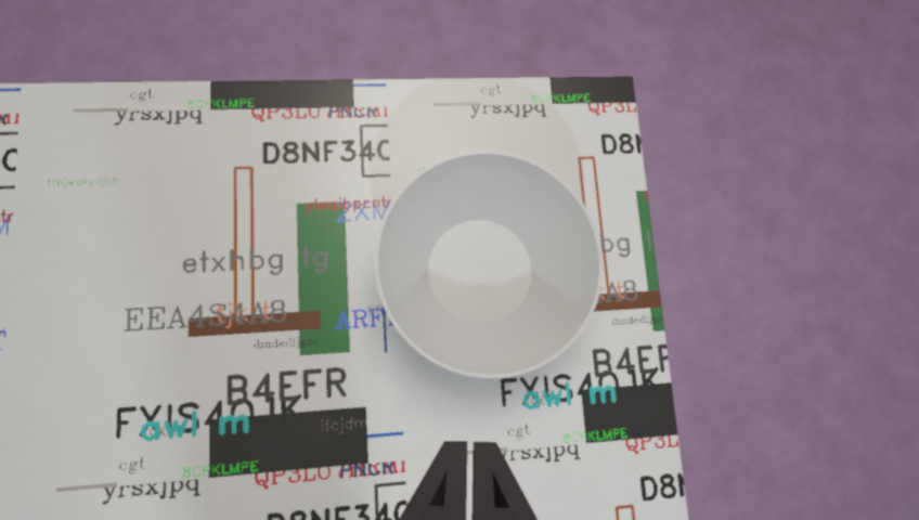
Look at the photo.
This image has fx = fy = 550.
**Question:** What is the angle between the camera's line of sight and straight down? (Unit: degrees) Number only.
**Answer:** 11

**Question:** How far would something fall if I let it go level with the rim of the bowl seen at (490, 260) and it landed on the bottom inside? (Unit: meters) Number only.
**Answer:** 0.053

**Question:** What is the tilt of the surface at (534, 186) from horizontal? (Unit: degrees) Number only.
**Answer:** 56

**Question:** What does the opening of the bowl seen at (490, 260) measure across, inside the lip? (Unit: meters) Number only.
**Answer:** 0.161

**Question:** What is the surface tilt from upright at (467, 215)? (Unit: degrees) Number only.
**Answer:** 39

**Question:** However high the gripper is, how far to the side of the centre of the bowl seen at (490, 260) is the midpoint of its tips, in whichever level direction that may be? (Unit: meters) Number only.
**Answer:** 0.103

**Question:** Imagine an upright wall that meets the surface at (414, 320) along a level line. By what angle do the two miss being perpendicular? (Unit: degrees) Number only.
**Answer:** 55

